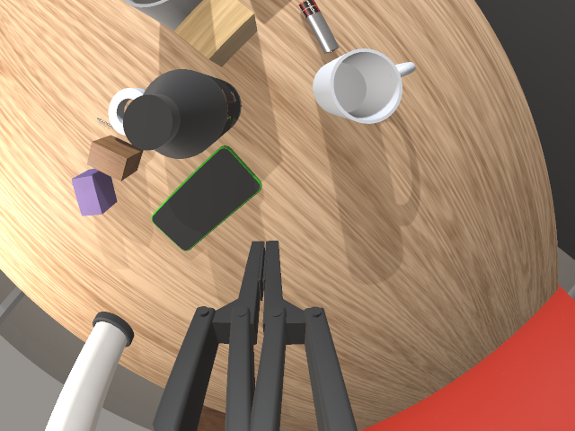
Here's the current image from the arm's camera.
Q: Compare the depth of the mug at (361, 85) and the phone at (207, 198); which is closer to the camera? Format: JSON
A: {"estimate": "mug"}
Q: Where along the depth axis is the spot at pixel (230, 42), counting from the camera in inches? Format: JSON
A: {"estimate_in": 8.1}
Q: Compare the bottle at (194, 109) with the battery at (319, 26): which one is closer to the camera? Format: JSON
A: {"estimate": "bottle"}
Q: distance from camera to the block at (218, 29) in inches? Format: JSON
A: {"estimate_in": 7.3}
